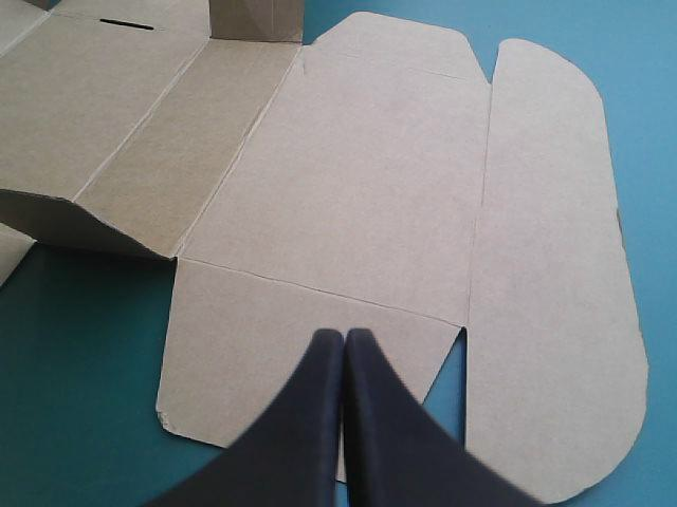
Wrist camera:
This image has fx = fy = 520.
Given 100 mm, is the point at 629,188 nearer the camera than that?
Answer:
Nope
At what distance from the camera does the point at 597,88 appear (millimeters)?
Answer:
I'd estimate 407 mm.
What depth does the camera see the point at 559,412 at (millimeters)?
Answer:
The depth is 246 mm.
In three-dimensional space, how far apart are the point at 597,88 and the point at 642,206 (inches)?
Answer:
4.9 in or so.
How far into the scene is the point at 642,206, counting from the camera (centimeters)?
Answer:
The camera is 32.8 cm from the point at 642,206.
